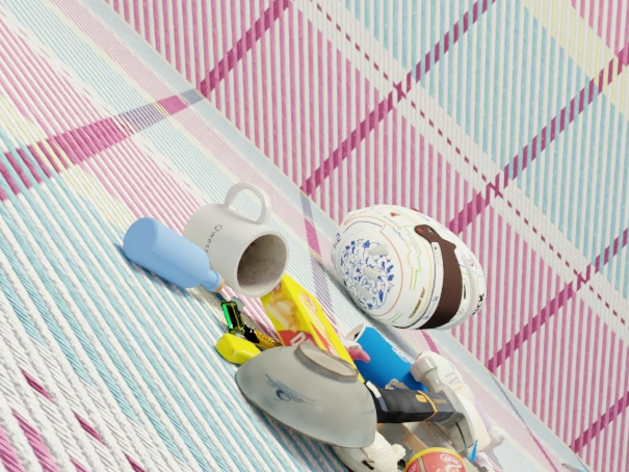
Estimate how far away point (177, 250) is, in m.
0.973
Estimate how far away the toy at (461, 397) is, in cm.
164.5
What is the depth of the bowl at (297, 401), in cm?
93.2
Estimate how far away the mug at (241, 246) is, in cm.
110.5
